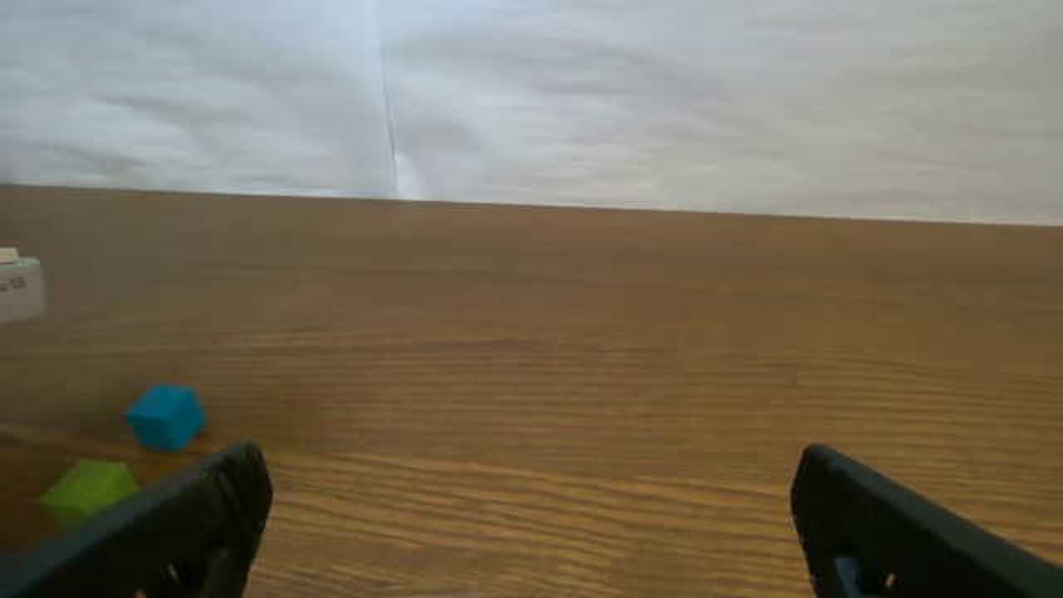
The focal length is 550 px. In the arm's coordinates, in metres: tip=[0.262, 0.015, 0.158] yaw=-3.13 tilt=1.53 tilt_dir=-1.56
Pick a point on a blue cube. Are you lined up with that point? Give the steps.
Blue cube: at (163, 417)
Where the gripper would land if lowered vertically: below the picture
Error right in the picture ≈ -0.218 m
Error up in the picture ≈ 0.164 m
Picture right, in the arm's axes = (cos(yaw), sin(yaw)) = (cos(-3.13), sin(-3.13)) = (-1.000, -0.012)
Picture up, in the arm's axes = (-sin(yaw), cos(yaw)) = (0.012, -1.000)
Move = error right × picture right + error up × picture up = -0.218 × (-1.000, -0.012) + 0.164 × (0.012, -1.000) = (0.220, -0.161) m
New position = tip + move = (0.262, 0.015) + (0.220, -0.161) = (0.482, -0.146) m
Length of the move = √(0.220² + (-0.161)²) = 0.273 m
Lined up (within 0.02 m)? 0.273 ≥ 0.02, so no
